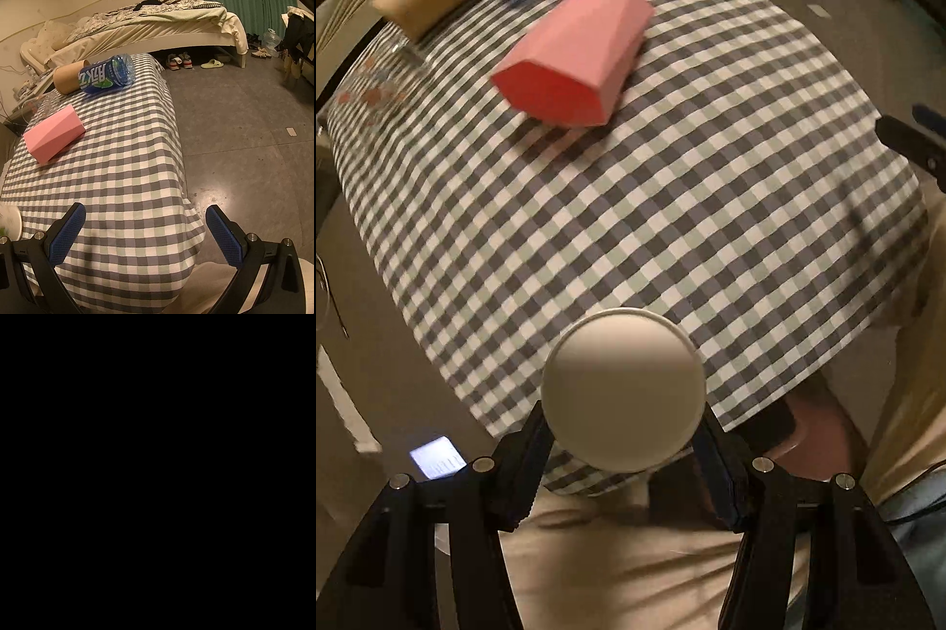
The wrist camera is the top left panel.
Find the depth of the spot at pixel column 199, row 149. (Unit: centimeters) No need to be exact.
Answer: approximately 77 centimeters
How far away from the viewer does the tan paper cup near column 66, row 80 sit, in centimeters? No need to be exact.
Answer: approximately 29 centimeters
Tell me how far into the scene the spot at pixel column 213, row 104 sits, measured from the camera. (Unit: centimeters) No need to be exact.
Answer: approximately 93 centimeters
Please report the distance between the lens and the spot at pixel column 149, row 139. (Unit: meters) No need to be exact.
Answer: approximately 0.19 meters
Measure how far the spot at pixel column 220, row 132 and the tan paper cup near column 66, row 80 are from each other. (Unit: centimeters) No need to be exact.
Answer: approximately 78 centimeters
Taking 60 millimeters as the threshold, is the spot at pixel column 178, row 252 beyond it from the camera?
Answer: yes
